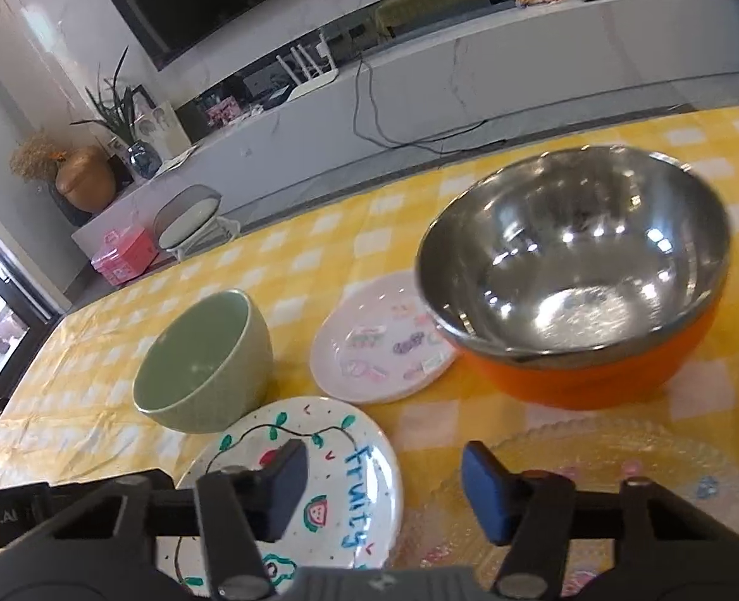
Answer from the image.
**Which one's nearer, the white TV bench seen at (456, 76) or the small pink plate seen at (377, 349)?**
small pink plate

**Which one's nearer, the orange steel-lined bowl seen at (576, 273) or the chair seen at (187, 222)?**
orange steel-lined bowl

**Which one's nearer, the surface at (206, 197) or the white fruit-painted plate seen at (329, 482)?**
white fruit-painted plate seen at (329, 482)

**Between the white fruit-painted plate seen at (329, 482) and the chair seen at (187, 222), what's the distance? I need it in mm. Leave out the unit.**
1456

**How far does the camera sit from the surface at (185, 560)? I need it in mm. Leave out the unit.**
215

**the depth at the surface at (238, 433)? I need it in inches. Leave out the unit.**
10.5

